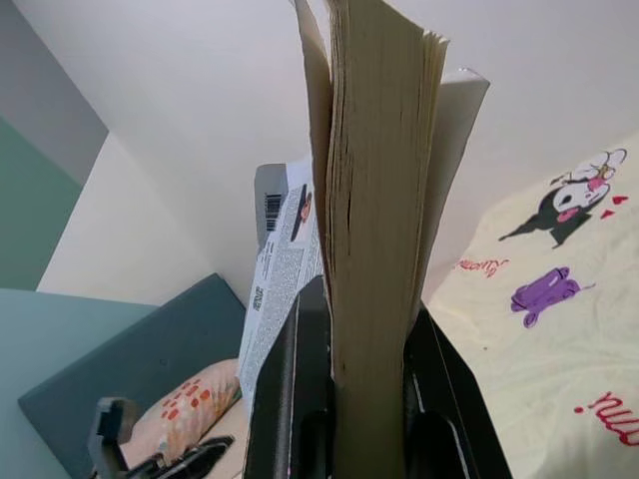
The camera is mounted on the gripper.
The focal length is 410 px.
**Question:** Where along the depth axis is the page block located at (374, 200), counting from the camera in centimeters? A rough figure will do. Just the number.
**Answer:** 7

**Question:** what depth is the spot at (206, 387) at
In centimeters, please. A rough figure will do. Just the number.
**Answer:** 140

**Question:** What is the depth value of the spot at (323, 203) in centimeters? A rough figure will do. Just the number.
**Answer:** 7

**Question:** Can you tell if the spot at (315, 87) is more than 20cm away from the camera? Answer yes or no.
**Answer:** No

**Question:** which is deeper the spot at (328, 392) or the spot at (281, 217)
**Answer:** spot at (281, 217)

